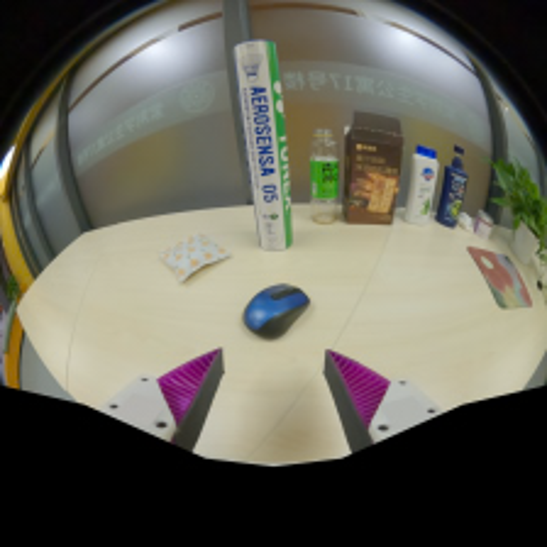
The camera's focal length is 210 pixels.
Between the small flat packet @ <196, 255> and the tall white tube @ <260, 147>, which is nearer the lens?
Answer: Pretty sure it's the tall white tube.
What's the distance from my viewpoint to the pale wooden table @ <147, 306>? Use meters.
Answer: Close to 0.316m.
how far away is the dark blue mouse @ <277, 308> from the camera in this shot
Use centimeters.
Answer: The dark blue mouse @ <277, 308> sits about 25.2cm away.
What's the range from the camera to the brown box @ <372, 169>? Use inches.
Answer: It's about 14.3in away.
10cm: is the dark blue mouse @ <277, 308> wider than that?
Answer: no
